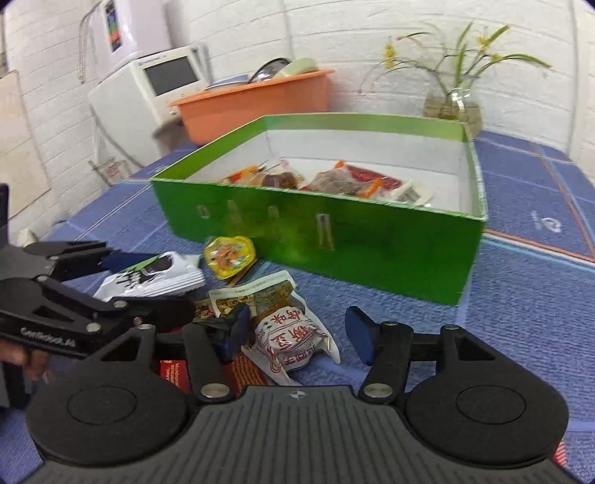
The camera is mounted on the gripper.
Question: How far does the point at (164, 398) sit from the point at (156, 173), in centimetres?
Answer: 53.6 cm

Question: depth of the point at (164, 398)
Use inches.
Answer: 1.9 in

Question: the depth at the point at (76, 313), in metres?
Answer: 0.108 m

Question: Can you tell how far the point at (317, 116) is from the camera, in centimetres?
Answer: 33.9 cm

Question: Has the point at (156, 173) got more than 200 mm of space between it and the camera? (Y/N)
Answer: Y

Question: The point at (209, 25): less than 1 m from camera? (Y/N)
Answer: Y

